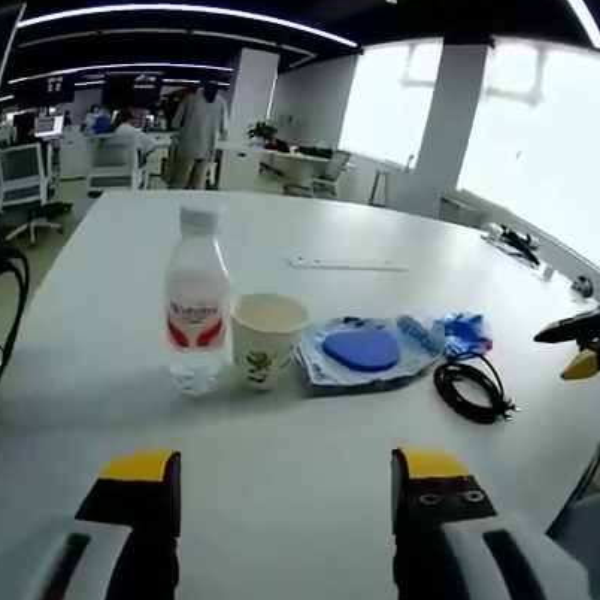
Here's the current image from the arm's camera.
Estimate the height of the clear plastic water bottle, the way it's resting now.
I'd say 0.170 m.

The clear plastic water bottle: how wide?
About 0.050 m.

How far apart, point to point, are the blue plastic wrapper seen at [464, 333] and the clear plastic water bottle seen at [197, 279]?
Around 0.443 m.

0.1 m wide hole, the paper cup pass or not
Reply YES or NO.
YES

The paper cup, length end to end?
0.094 m end to end.

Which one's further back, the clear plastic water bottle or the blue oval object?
The farther one is the blue oval object.

